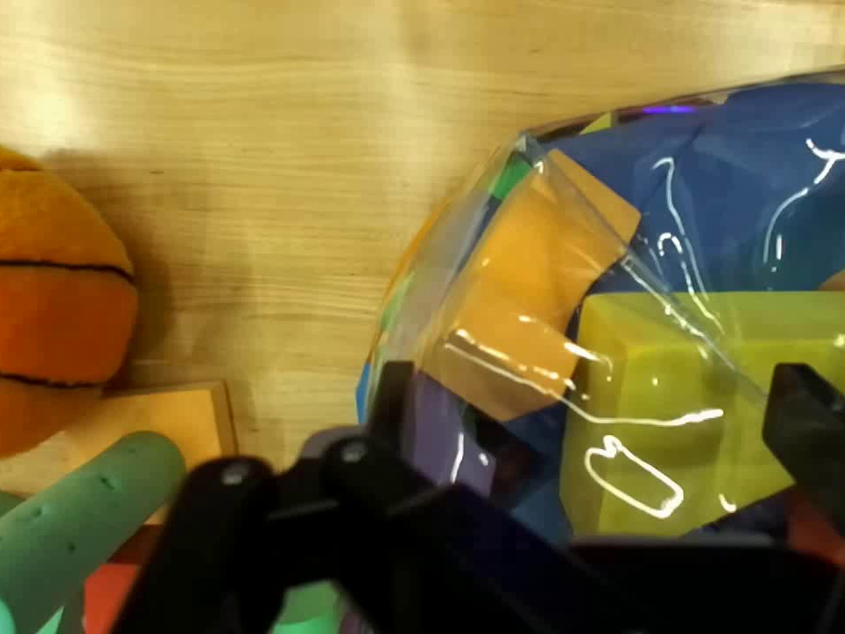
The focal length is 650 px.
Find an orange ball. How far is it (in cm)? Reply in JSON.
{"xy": [21, 269], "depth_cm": 24.5}
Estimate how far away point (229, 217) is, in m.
0.327
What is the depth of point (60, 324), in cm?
25.7
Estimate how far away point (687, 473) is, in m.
0.177
